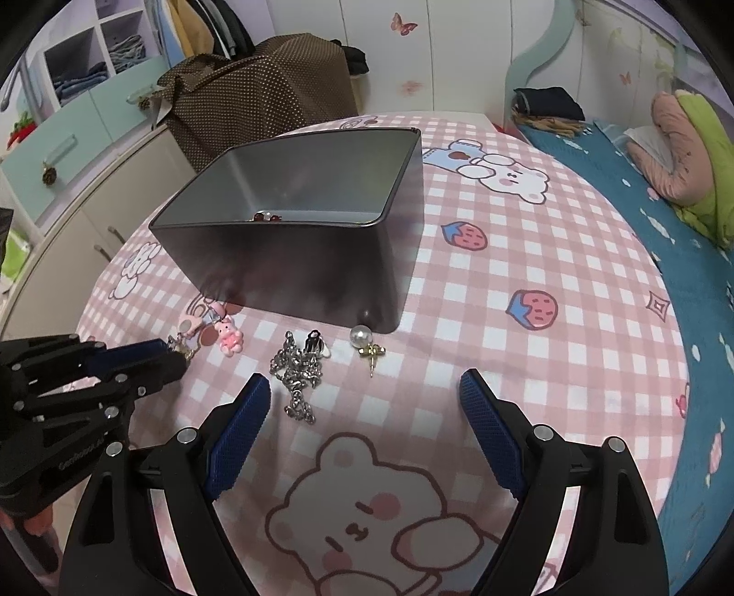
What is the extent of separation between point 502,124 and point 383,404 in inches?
63.75

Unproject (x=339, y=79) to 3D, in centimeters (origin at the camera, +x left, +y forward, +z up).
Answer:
(8.2, 78.7, 81.7)

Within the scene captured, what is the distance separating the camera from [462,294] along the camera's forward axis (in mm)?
148

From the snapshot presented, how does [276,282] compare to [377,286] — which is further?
[276,282]

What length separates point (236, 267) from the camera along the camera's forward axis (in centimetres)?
13.4

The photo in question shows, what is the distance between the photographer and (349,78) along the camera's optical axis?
0.846 metres

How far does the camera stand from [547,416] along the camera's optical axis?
10.2cm

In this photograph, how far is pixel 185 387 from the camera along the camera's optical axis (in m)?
0.141

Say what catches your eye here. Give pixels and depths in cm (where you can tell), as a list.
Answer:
- brown dotted bag [257,114]: 63.9 cm
- teal sheet [619,193]
- silver chain [298,375]
- black clip earring [317,342]: 13.7 cm
- pearl stud [362,337]: 13.6 cm

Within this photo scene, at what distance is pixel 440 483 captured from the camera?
9.7 centimetres

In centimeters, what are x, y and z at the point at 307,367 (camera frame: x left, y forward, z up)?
(2.7, 13.6, -3.1)

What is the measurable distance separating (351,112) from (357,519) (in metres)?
1.194

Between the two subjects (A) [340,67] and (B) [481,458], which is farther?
(A) [340,67]

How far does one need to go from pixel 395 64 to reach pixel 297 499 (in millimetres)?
1567

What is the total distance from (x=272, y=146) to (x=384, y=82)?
139.0 cm

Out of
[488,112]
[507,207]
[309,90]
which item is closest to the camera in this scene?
[507,207]

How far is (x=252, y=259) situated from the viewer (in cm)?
12.3

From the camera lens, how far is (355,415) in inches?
4.76
